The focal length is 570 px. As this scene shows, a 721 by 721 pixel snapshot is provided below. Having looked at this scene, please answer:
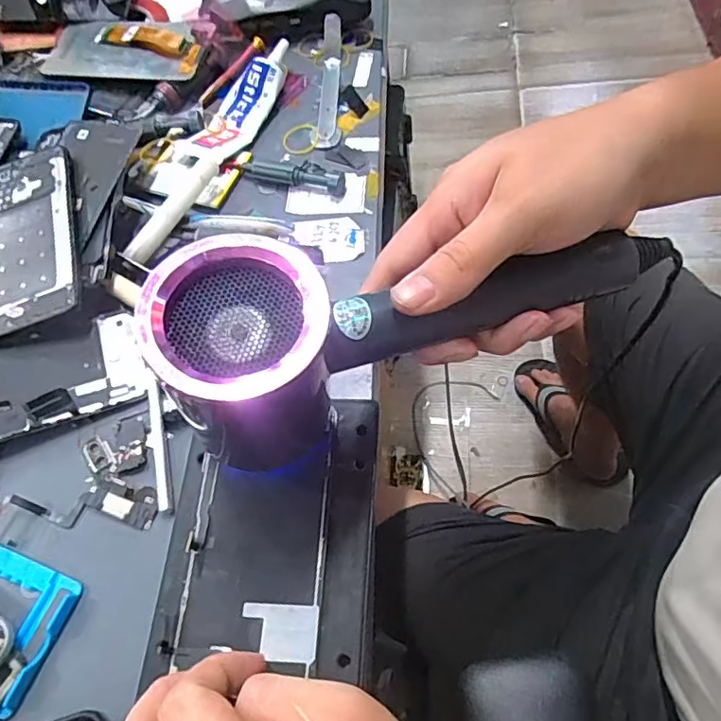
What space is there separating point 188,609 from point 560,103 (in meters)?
1.564

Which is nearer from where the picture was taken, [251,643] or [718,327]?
[251,643]

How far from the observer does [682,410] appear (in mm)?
558

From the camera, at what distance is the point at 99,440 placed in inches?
14.01

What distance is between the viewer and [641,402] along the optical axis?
591mm

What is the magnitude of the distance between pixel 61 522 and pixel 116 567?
0.153 ft

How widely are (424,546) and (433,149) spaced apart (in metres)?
1.184

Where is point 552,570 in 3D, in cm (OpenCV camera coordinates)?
(17.5, 19.1, 51.1)

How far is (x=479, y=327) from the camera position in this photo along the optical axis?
0.279m

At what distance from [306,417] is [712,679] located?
0.900 ft

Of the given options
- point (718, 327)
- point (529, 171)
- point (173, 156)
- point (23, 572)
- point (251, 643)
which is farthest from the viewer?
point (718, 327)

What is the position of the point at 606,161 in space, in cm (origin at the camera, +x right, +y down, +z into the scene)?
(10.3, -8.3, 24.1)

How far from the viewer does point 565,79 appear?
5.020 ft

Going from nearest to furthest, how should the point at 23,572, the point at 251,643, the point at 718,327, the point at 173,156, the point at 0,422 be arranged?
1. the point at 251,643
2. the point at 23,572
3. the point at 0,422
4. the point at 173,156
5. the point at 718,327

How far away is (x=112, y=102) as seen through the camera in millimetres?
509

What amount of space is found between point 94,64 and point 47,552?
429 millimetres

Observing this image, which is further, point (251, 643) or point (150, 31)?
point (150, 31)

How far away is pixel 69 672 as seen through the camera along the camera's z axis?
0.294 meters

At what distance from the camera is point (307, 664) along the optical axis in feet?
0.883

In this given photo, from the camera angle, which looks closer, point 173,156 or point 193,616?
point 193,616

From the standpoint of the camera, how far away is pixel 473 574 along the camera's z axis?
19.96 inches

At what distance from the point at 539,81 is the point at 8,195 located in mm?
1469

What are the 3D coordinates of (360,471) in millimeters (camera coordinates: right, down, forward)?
(0, 63, 317)
